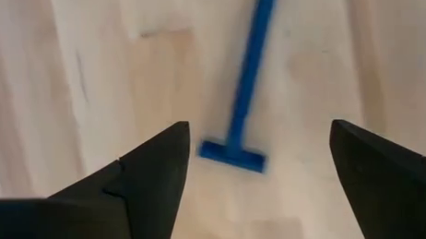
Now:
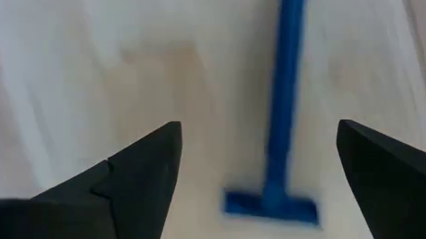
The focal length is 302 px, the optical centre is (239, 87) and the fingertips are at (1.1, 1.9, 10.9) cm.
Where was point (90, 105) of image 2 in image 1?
[116, 68]
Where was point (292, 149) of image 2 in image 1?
[249, 114]
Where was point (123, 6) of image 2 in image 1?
out of view
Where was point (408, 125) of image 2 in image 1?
[341, 104]
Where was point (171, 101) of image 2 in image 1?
[170, 72]
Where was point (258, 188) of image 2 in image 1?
[224, 140]
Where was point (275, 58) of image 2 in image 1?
[246, 49]
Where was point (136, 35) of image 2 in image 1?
[152, 19]
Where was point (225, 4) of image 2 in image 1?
[216, 3]
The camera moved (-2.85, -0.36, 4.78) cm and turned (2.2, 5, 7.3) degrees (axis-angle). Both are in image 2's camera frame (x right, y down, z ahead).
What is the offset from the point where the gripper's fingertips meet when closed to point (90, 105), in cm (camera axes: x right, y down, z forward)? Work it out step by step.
Match in image 1: (116, 68)
Lens distortion: small, but the parallax is too slight for a reliable depth
Depth by eye ≈ 13.6 cm
Right of the camera = (x - centre x) * depth / focal length = (90 - 239) * 13.6 / 302 = -6.7 cm
Down from the camera = (y - centre y) * depth / focal length = (105 - 87) * 13.6 / 302 = 0.8 cm
From the fingertips = (right, down, depth) - fingertips = (-6.7, 0.8, 13.6) - (1.1, 1.9, 10.9) = (-7.8, -1.1, 2.7) cm
Between the fingers? no
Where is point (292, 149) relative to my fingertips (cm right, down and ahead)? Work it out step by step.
Match in image 1: (249, 114)
Lens distortion: small
With the camera's turn undone = (249, 114) rotated by (-2.2, -5, -7.3) degrees = (227, 126)
Parallax in x = 227 - 292 = -65 px
Pixels from centre = 227 - 239 = -12 px
Depth = (focal length * move right - pixels from centre * move ahead) / parallax = (302 * (-2.85) - (-12) * 4.78) / (-65) = (-860.7 - (-57.36)) / (-65) = -803.34 / (-65) = 12.4 cm
Right of the camera = (x - centre x) * depth / focal length = (292 - 239) * 12.4 / 302 = 2.2 cm
Down from the camera = (y - centre y) * depth / focal length = (149 - 87) * 12.4 / 302 = 2.5 cm
From the fingertips = (right, down, depth) - fingertips = (2.2, 2.5, 12.4) - (1.1, 1.9, 10.9) = (1.1, 0.6, 1.5) cm
Between the fingers? maybe
